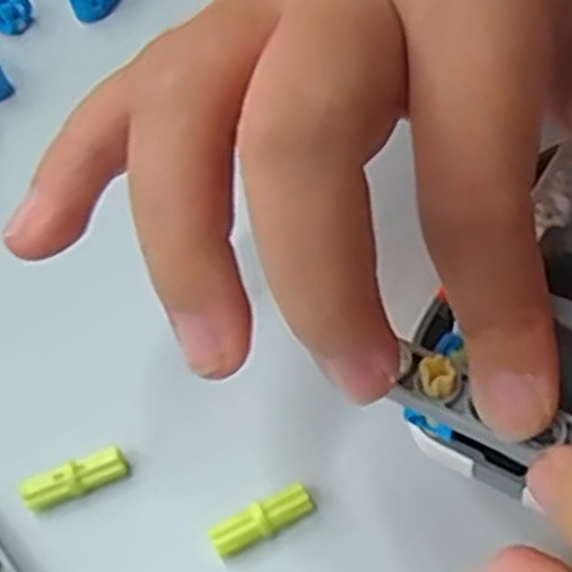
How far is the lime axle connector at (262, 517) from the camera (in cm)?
17.5
